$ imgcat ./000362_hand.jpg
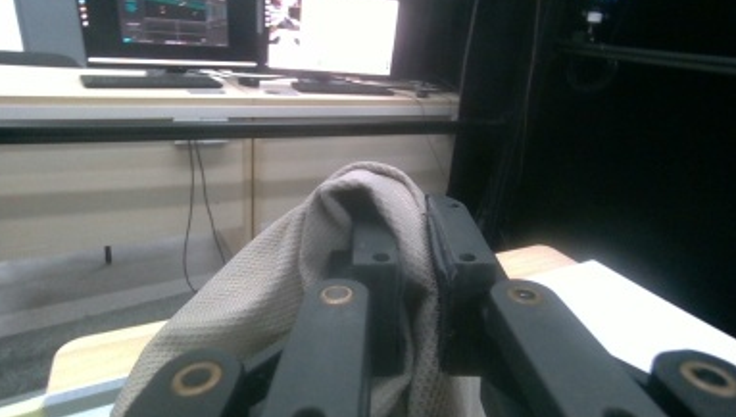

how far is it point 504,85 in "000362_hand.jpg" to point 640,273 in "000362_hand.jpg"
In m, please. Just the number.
0.76
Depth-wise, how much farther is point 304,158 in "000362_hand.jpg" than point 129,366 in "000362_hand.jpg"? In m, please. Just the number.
1.18
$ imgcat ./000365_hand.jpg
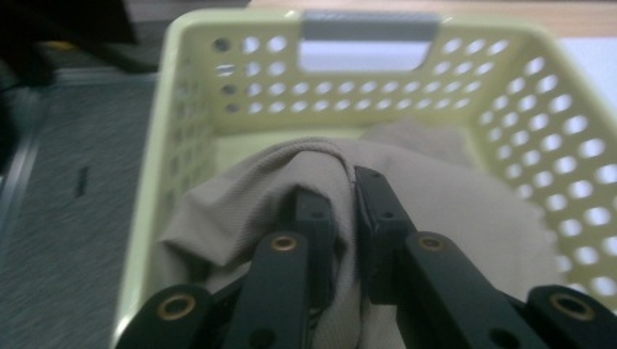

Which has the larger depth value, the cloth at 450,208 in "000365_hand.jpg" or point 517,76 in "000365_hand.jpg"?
point 517,76 in "000365_hand.jpg"
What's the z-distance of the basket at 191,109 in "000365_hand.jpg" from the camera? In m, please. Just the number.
0.16
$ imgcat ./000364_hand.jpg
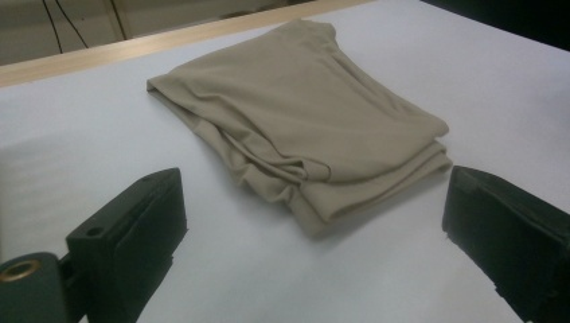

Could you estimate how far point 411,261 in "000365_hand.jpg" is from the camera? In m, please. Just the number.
0.06
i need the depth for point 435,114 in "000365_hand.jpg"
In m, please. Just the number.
0.23
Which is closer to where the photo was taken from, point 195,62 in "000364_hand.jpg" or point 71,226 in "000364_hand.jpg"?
point 71,226 in "000364_hand.jpg"
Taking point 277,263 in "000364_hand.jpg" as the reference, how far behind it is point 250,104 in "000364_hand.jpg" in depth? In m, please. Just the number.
0.09
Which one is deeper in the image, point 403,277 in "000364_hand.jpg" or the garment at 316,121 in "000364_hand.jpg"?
garment at 316,121 in "000364_hand.jpg"
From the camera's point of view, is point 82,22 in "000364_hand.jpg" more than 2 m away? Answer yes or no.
No
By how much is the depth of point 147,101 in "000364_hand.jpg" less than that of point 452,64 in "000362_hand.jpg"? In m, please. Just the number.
1.70
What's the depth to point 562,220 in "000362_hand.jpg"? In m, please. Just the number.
1.52
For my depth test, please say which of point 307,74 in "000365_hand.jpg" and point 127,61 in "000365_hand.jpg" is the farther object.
point 127,61 in "000365_hand.jpg"
